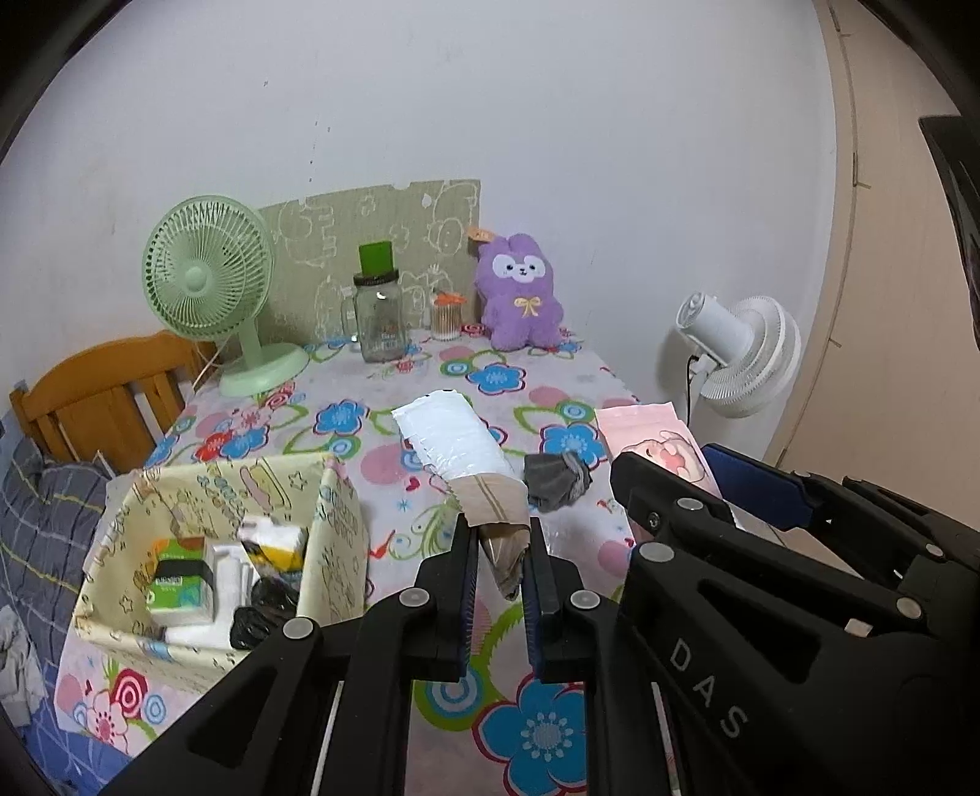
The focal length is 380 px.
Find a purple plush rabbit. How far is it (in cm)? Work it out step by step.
Location: (520, 294)
Endpoints: (481, 299), (554, 288)
Size in pixels = √((554 - 481)² + (299 - 288)²) = 74 px
True size ≈ 12.5 cm
Distance = focal length · true size / size in pixels = 380 · 12.5 / 74 = 64.2 cm
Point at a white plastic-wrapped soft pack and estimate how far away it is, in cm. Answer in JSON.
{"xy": [454, 440], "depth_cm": 13.5}
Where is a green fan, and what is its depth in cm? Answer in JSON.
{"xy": [209, 289], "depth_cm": 36.9}
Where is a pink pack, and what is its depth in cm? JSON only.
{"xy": [650, 435], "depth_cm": 14.5}
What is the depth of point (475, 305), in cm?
71.0
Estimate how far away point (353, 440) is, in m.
0.415
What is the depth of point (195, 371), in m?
0.590
